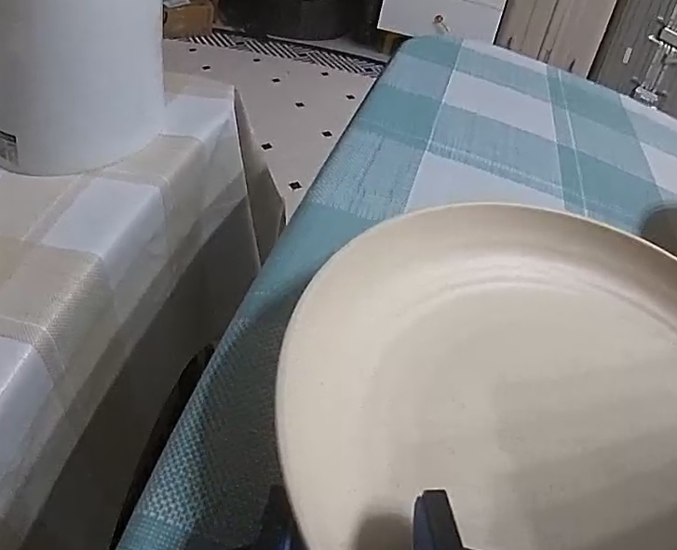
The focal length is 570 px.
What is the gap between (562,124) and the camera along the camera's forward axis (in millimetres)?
421

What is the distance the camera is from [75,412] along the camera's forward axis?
0.355 meters

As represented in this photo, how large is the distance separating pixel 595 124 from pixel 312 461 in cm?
42.2

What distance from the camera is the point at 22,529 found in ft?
0.967

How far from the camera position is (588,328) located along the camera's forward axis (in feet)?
0.672

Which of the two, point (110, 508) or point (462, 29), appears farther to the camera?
point (462, 29)

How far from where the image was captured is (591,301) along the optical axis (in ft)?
0.714

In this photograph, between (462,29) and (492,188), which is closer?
(492,188)

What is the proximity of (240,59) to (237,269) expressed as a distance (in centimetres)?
140.6

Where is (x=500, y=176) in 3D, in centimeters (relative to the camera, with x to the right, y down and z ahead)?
(9.5, -6.1, 32.8)

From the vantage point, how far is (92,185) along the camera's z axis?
0.421m

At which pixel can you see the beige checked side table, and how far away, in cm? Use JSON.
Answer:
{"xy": [20, 351], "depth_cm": 29.3}

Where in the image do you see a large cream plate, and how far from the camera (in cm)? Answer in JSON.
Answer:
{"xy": [560, 425], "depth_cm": 17.0}

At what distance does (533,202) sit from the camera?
0.313 meters

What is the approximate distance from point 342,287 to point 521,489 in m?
0.082

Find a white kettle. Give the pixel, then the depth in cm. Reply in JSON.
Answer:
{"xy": [57, 16], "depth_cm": 35.3}

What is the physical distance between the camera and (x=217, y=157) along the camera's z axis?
1.753ft

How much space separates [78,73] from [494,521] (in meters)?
0.413

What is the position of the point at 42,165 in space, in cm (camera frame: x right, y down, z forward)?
(-24.2, -9.7, 41.9)

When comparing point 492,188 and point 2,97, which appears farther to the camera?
point 2,97
